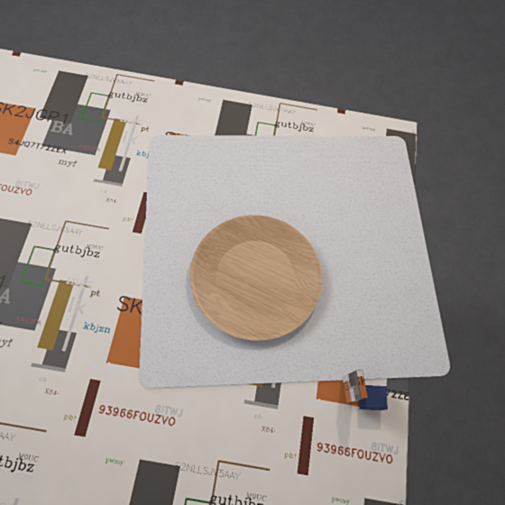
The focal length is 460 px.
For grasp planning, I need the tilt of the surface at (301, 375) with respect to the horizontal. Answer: About 0 degrees.
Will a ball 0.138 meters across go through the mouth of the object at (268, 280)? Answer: Yep.
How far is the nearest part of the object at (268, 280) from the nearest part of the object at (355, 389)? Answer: About 0.098 meters.
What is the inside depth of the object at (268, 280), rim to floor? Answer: About 0.013 meters.
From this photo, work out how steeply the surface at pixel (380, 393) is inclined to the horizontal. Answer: About 0 degrees.
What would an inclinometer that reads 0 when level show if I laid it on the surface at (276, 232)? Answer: About 19 degrees.
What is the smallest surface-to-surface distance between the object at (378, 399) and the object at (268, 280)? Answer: About 0.125 meters.
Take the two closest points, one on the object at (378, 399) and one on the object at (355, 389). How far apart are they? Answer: About 0.010 meters.
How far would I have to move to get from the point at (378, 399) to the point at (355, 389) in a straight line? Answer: About 0.051 meters.
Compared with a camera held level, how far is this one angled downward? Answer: About 68 degrees.
